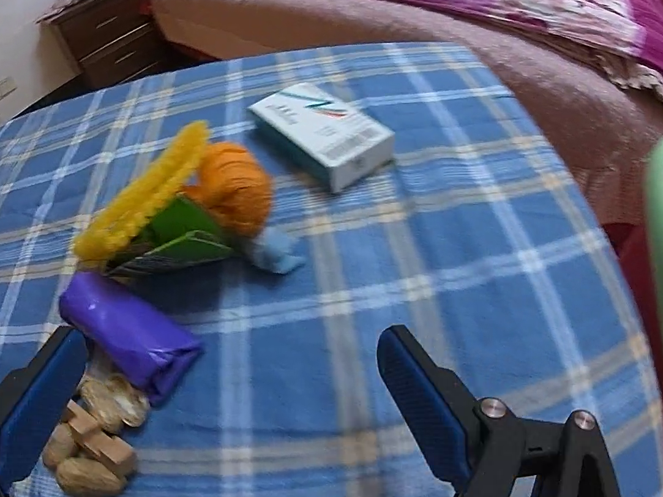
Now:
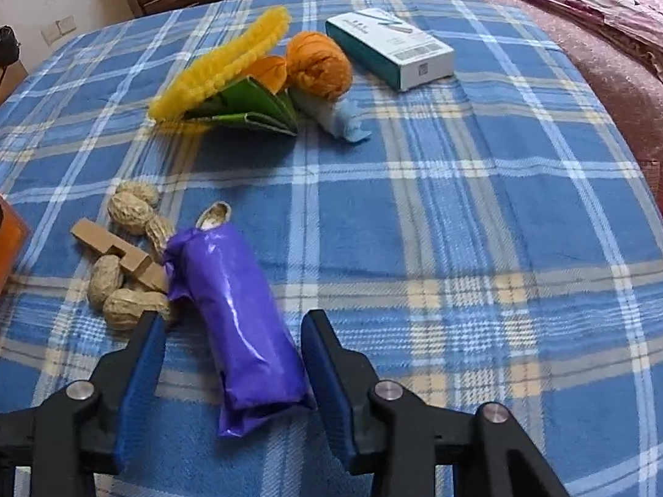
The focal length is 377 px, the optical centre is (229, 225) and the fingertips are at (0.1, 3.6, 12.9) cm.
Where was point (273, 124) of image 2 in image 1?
[197, 263]
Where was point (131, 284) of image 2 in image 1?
[80, 454]
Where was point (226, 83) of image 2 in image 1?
[149, 219]
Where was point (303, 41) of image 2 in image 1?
[218, 160]
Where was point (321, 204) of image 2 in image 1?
[252, 356]
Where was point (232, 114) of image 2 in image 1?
[157, 256]
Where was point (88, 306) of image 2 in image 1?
[43, 468]
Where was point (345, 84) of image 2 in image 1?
[264, 214]
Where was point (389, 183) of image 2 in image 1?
[322, 323]
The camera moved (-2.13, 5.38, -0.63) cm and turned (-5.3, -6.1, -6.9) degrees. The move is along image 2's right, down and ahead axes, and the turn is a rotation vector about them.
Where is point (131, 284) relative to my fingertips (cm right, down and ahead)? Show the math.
Same point in image 1: (80, 454)
Lens distortion: too large to triangulate
Depth by eye ≈ 15.8 cm
Right of the camera ≈ -4.3 cm
Down from the camera ≈ 2.6 cm
From the fingertips = (right, down, depth) - fingertips = (-4.3, 2.6, 15.8) - (0.1, 3.6, 12.9) = (-4.4, -1.0, 2.9) cm
Would closing now pinch that exact spot? no
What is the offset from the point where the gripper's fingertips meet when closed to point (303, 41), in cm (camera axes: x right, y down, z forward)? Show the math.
Same point in image 1: (218, 160)
Lens distortion: too large to triangulate
Depth by eye ≈ 18.5 cm
Right of the camera ≈ 4.0 cm
Down from the camera ≈ -10.0 cm
From the fingertips = (right, down, depth) - fingertips = (4.0, -10.0, 18.5) - (0.1, 3.6, 12.9) = (3.9, -13.6, 5.6) cm
Would closing now pinch that exact spot? no
